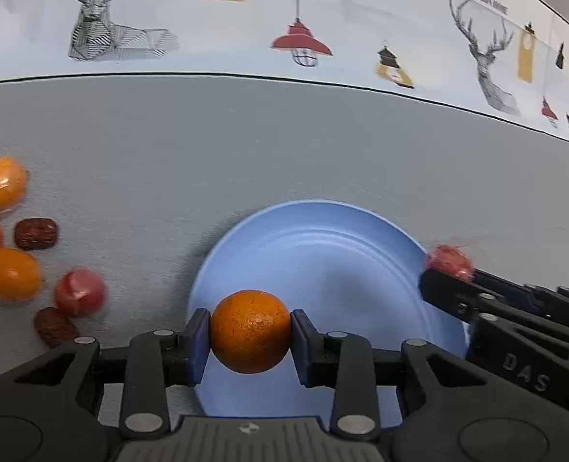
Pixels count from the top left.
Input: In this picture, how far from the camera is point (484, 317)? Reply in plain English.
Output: Point (484, 317) has a depth from the camera of 0.121 m.
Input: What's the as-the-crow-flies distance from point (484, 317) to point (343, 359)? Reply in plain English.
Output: The Euclidean distance from point (484, 317) to point (343, 359) measures 0.069 m.
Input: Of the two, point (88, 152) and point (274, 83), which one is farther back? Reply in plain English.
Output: Between point (88, 152) and point (274, 83), the more distant from the lens is point (274, 83).
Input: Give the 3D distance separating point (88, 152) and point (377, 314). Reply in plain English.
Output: The Euclidean distance from point (88, 152) to point (377, 314) measures 0.257 m.
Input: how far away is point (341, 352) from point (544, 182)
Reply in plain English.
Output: Between point (544, 182) and point (341, 352), the distance is 0.550 m.
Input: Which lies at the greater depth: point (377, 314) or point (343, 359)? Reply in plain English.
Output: Given point (377, 314) and point (343, 359), the farther one from the lens is point (377, 314).
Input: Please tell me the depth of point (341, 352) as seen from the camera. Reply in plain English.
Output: Along the camera's viewing axis, point (341, 352) is 0.095 m out.
